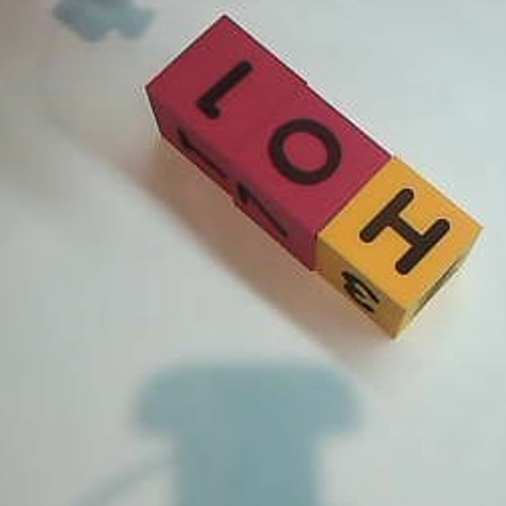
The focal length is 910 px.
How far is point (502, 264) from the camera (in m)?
0.430
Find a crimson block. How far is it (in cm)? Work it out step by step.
Position in the image: (306, 161)
Edges: (256, 132), (342, 205)
Apparent span = √((342 - 256)² + (205 - 132)²) = 113 px
Real span ≈ 4.7 cm
Depth = focal length × real span / apparent span = 910 × 4.7 / 113 = 37.8 cm
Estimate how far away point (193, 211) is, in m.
0.431
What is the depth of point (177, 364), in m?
0.409
